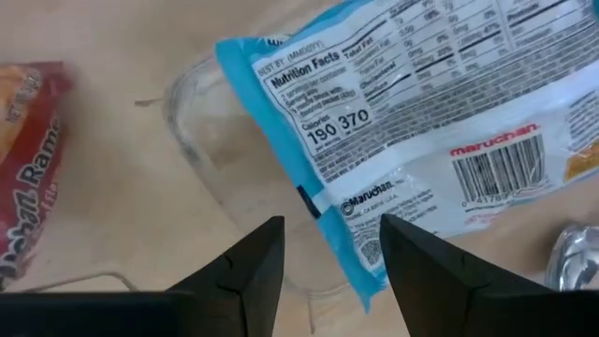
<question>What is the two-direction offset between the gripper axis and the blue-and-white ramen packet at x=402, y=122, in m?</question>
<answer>0.027 m to the right, then 0.034 m up</answer>
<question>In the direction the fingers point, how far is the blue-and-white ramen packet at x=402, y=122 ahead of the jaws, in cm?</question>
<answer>1.6 cm</answer>
